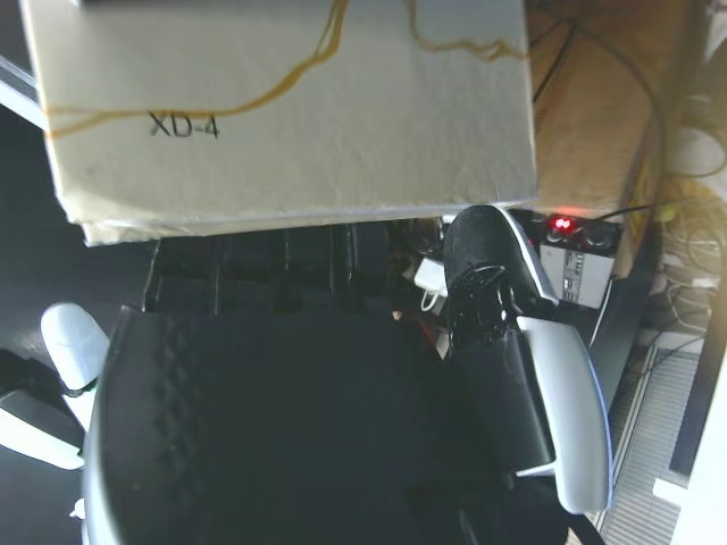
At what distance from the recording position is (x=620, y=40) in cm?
48.3

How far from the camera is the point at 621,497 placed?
1.65 meters

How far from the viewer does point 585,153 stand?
49.6 centimetres

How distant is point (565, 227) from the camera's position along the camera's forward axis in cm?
50.0

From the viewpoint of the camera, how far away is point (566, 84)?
521mm

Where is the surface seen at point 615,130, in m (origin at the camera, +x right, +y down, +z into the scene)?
(0.347, -0.224, 0.480)

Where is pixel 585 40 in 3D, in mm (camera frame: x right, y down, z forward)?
(327, -372, 506)

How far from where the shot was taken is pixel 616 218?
46.1cm

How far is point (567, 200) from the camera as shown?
49.6 centimetres

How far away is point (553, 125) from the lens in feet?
1.74

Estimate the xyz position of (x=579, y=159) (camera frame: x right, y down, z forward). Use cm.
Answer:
(30.6, -18.8, 49.9)

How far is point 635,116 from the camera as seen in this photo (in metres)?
0.47
